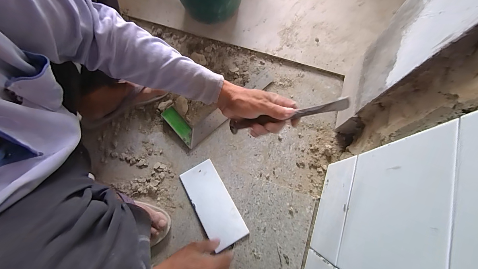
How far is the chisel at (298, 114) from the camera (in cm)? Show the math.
Edges: (229, 127), (350, 103)
Actual size ≈ 21.0 cm
Size in pixels = √((350 - 229)² + (127 - 103)²) = 123 px
Focal length ≈ 210 px
Distance = focal length · actual size / size in pixels = 210 · 21.0 / 123 = 35.9 cm
